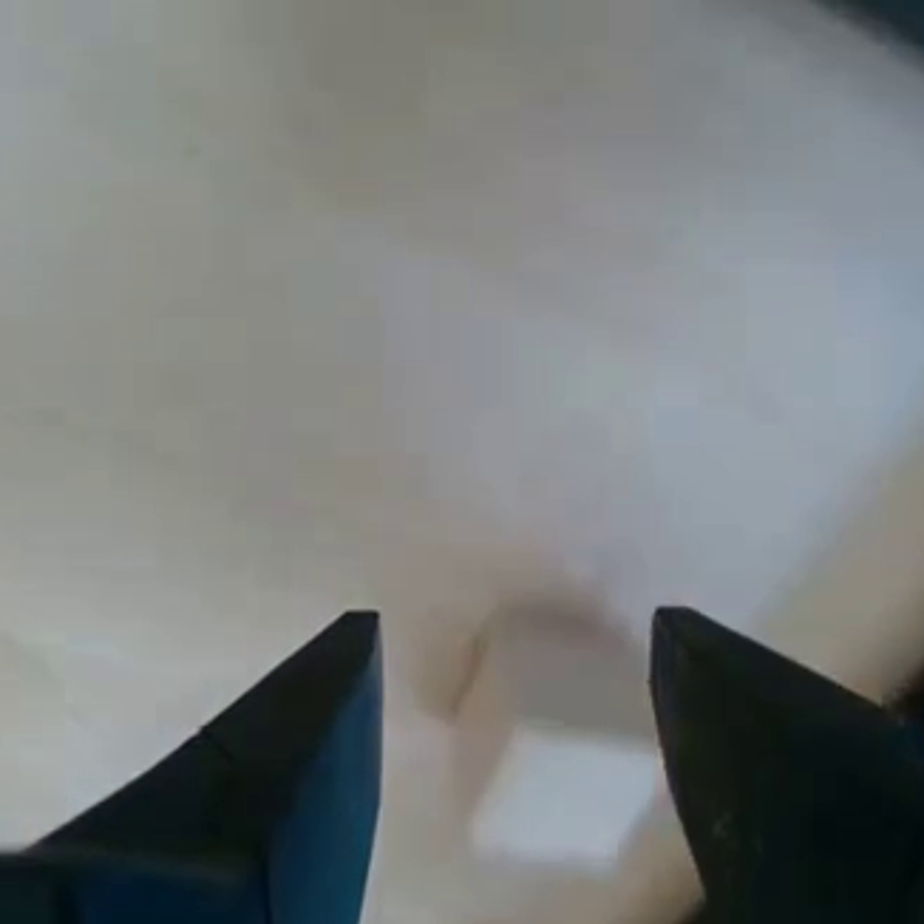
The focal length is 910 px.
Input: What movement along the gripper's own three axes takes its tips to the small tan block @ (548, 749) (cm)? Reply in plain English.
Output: To get to the small tan block @ (548, 749): 1.0 cm right, 3.6 cm down and 3.3 cm forward.
